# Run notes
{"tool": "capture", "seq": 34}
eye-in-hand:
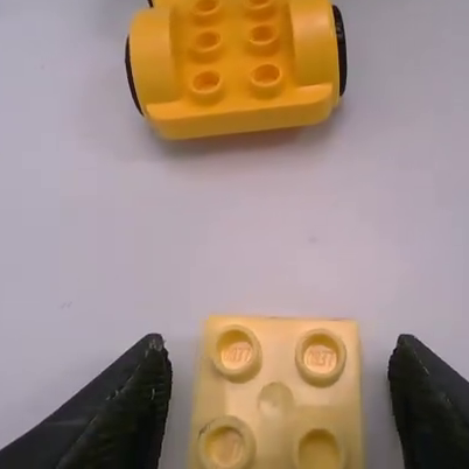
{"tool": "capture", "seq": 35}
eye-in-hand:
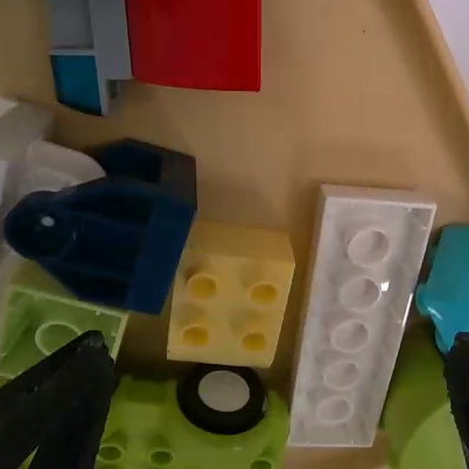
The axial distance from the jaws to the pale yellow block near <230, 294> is 3 centimeters.
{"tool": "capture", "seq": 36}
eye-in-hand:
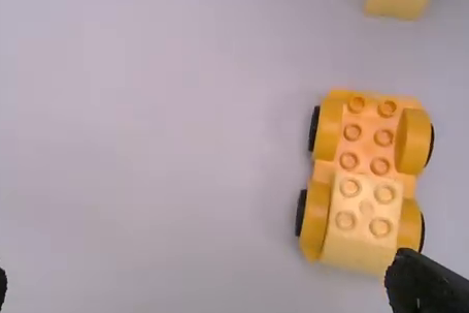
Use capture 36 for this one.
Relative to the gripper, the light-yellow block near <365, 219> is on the right.
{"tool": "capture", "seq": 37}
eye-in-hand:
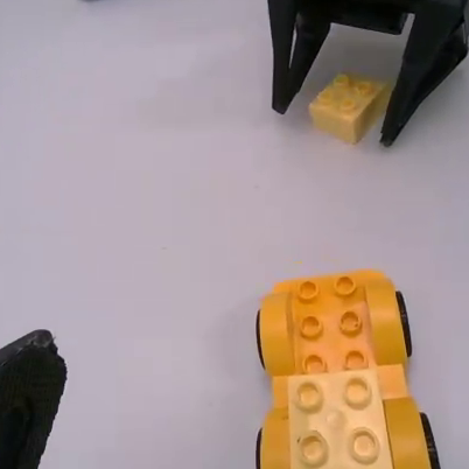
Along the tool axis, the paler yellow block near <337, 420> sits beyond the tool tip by 3 centimeters.
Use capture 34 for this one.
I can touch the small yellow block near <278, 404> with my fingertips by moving 0 centimeters right, 0 centimeters down and 1 centimeter back.
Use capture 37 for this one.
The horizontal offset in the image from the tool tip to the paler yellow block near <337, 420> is 2 centimeters right.
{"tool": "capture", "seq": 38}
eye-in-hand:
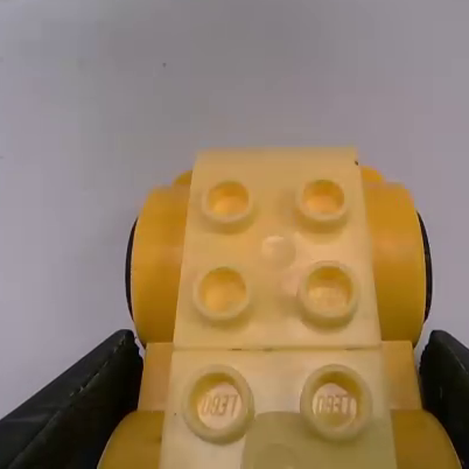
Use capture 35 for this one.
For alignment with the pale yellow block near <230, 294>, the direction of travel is left.
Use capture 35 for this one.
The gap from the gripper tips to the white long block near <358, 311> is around 6 centimeters.
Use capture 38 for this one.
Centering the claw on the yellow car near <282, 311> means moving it 0 centimeters right and 3 centimeters up.
